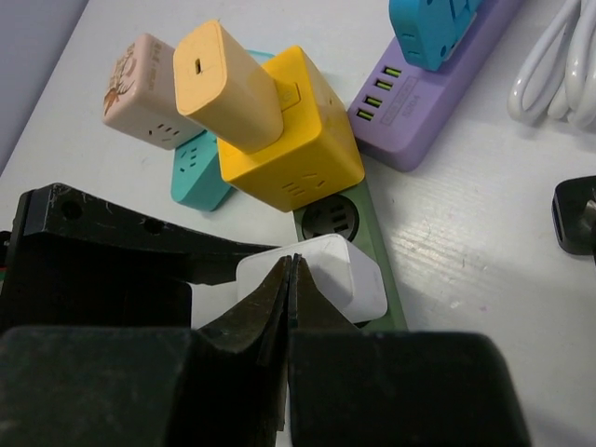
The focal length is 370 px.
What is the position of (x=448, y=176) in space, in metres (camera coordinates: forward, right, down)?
(0.223, 0.087, -0.028)

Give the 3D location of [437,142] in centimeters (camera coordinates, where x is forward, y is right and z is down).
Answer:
(23.1, 8.4, -5.0)

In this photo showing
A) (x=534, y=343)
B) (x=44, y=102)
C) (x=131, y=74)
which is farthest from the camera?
(x=44, y=102)

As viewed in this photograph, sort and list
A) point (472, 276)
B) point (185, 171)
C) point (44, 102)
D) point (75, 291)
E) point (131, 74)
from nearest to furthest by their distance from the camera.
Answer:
point (75, 291) < point (472, 276) < point (131, 74) < point (185, 171) < point (44, 102)

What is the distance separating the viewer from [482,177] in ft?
0.701

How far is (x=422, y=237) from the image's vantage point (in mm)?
221

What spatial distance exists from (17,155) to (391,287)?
56.9cm

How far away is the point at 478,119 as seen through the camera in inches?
8.79

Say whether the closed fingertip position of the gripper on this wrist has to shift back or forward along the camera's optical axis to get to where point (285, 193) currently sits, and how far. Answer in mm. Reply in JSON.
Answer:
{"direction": "forward", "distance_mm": 58}

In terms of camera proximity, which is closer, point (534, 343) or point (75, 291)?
point (75, 291)

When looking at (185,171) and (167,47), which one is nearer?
(167,47)

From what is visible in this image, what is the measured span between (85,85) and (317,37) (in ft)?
1.120

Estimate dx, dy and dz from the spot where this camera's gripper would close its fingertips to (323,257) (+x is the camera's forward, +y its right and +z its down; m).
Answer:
(0.002, 0.013, -0.004)

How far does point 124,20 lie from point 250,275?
464 millimetres

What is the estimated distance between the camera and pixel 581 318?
176 mm

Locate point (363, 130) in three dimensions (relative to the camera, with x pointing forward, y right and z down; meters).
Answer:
(0.223, 0.035, -0.055)

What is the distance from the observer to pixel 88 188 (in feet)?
1.329

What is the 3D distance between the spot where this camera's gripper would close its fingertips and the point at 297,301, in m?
0.053

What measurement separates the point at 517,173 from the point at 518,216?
0.082 ft

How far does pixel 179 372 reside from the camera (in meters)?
0.032

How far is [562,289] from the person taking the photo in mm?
182

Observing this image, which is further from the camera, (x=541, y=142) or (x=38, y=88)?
(x=38, y=88)

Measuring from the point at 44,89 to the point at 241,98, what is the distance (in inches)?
21.07

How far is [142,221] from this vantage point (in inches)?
6.33

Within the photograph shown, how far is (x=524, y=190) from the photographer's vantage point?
20.1cm

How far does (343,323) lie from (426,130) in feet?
0.531

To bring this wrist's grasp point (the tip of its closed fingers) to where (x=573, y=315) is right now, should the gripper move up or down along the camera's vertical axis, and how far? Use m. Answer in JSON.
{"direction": "down", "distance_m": 0.028}
